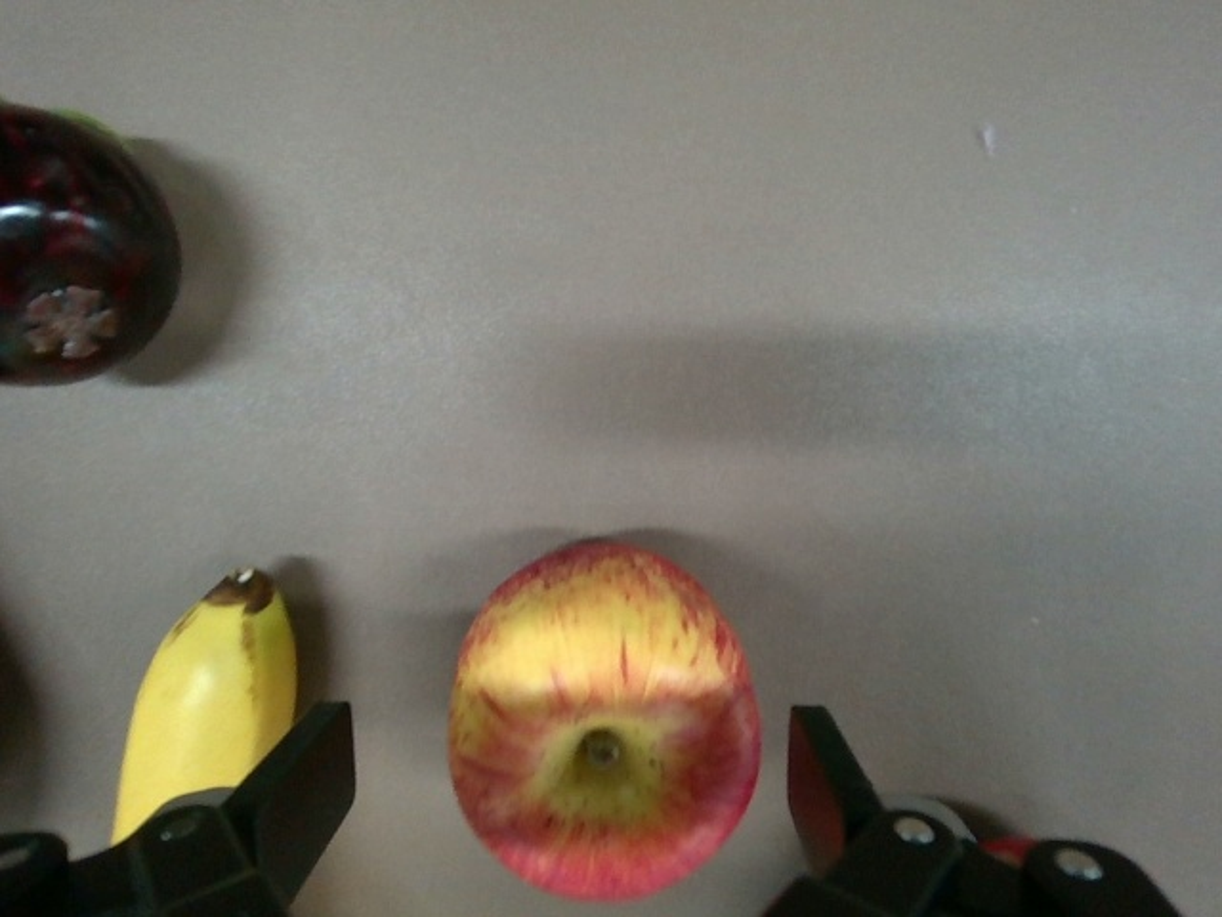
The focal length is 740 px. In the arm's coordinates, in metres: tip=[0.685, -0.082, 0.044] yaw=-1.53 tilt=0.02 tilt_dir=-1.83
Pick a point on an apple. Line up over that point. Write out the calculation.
Apple: pixel (604, 746)
Where the gripper would land: (570, 746)
Gap right in the image ≈ 0.008 m
Gap up in the image ≈ 0.005 m
Image right, in the arm's axes = (cos(yaw), sin(yaw)) = (cos(-1.53), sin(-1.53)) = (0.041, -0.999)
Image up, in the arm's axes = (-sin(yaw), cos(yaw)) = (0.999, 0.041)
Move = gap right × image right + gap up × image up = 0.008 × (0.041, -0.999) + 0.005 × (0.999, 0.041) = (0.005, -0.008) m
Goal = tip + move = (0.685, -0.082) + (0.005, -0.008) = (0.690, -0.090) m
Distance to move = √(0.005² + (-0.008)²) = 0.009 m
Already lined up (within 0.02 m)? 0.009 < 0.02, so yes
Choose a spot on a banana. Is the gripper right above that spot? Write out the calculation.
Banana: pixel (201, 709)
Where the gripper would land: (570, 746)
Gap right in the image ≈ -0.089 m
Gap up in the image ≈ 0.006 m
Image right, in the arm's axes = (cos(yaw), sin(yaw)) = (cos(-1.53), sin(-1.53)) = (0.041, -0.999)
Image up, in the arm's axes = (-sin(yaw), cos(yaw)) = (0.999, 0.041)
Move = gap right × image right + gap up × image up = -0.089 × (0.041, -0.999) + 0.006 × (0.999, 0.041) = (0.002, 0.089) m
Goal = tip + move = (0.685, -0.082) + (0.002, 0.089) = (0.687, 0.007) m
Distance to move = √(0.002² + 0.089²) = 0.089 m
Lined up (within 0.02 m)? 0.089 ≥ 0.02, so no
